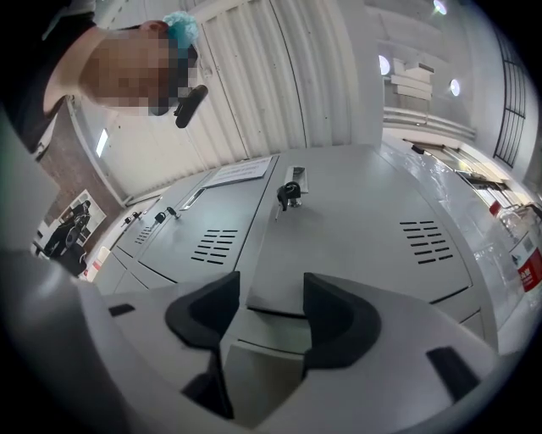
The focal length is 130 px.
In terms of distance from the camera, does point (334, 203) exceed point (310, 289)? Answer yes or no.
Yes.
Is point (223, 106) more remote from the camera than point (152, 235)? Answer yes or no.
Yes.
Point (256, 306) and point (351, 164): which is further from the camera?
point (351, 164)
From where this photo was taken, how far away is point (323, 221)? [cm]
17.0
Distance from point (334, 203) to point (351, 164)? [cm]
13.6
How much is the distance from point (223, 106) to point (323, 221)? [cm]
168.0
